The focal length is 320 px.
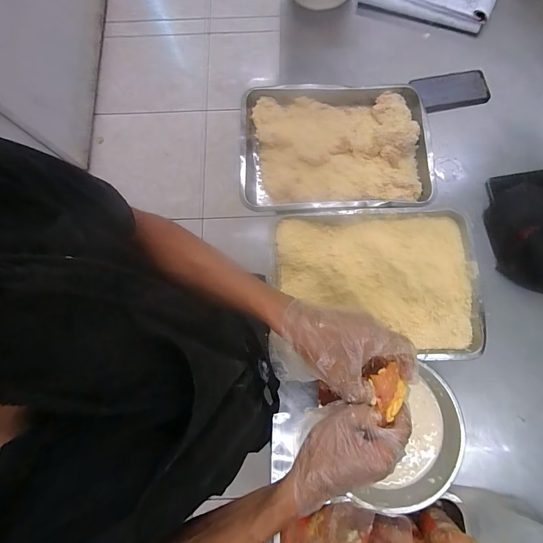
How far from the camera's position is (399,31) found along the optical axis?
74.5 centimetres

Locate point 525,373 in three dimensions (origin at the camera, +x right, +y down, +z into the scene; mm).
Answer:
(477, 189, 558)

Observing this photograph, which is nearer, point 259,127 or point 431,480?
point 431,480

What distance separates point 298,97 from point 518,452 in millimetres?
810

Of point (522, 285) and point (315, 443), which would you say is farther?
point (522, 285)

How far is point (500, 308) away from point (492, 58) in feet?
1.919

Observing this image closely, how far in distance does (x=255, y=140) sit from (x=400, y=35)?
0.452m

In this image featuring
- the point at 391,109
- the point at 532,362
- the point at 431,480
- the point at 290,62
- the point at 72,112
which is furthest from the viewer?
the point at 72,112

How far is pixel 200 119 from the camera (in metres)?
1.814

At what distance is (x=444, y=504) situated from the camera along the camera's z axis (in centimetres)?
51.6

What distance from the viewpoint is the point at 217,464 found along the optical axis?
35.1 centimetres

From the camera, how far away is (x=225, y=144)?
173.8 centimetres

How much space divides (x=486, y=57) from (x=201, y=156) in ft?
4.562

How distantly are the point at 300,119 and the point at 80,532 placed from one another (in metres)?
0.713

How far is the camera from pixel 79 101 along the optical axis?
1.672 m

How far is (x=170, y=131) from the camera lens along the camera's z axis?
1.808 m

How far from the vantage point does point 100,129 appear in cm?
187.9

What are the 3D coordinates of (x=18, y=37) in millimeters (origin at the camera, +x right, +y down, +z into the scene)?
(-980, -920, 1356)

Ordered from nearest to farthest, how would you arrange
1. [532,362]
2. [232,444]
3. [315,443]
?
[315,443]
[232,444]
[532,362]

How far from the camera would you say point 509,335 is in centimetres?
57.9

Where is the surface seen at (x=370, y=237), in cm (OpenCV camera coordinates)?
(19.8, -6.8, 61.2)

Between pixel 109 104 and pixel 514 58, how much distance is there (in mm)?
1974

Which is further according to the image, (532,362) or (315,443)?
(532,362)
